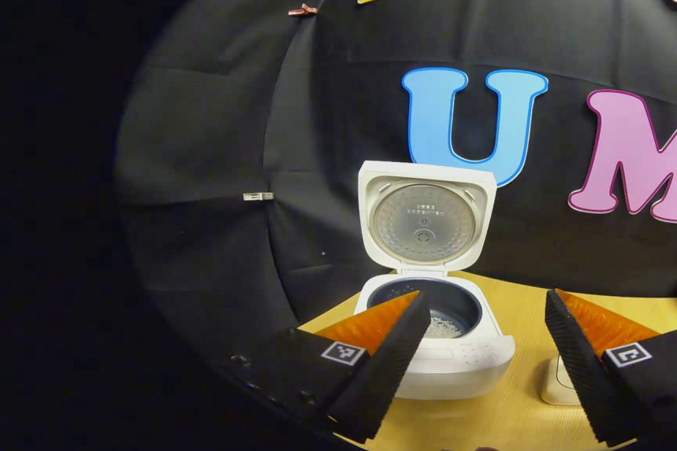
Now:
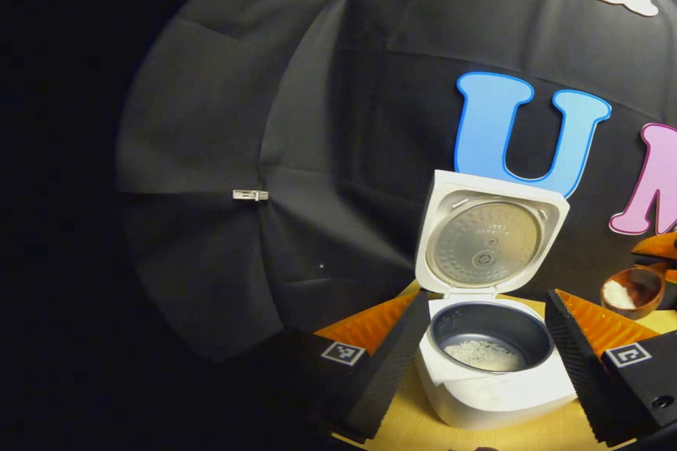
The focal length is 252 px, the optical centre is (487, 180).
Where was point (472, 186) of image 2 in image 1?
[391, 172]
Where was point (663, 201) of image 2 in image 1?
[629, 175]
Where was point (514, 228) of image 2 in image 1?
[443, 208]
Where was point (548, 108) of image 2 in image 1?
[484, 90]
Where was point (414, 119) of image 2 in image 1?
[375, 118]
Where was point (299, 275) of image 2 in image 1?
[304, 261]
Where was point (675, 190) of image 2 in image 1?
[642, 161]
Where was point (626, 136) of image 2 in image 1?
[572, 108]
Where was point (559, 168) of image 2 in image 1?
[503, 148]
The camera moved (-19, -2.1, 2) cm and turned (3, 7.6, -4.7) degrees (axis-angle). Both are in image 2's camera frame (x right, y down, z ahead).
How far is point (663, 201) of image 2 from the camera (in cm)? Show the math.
Same point in image 1: (629, 175)
Lens distortion: too large to triangulate
Estimated depth ≈ 51.8 cm
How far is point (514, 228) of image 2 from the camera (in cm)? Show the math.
Same point in image 1: (443, 208)
Lens distortion: too large to triangulate
Estimated depth ≈ 41.5 cm
